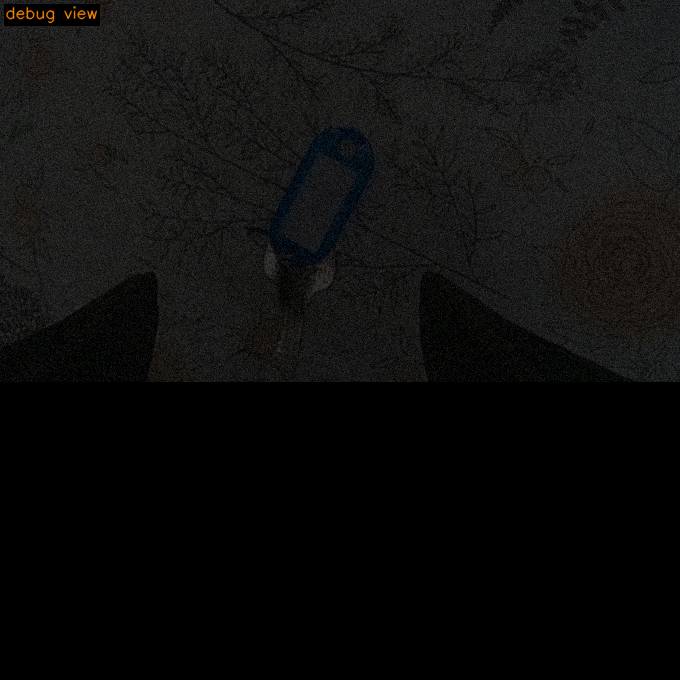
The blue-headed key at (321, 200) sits 6 cm from the gripper's fingertips.
